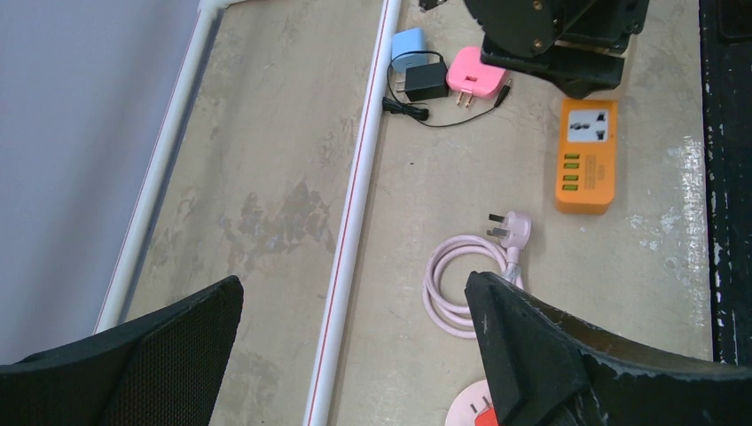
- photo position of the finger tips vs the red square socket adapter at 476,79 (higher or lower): Lower
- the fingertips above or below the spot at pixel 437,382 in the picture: Above
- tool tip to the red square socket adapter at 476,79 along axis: 33.0 centimetres
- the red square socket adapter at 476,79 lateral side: Right
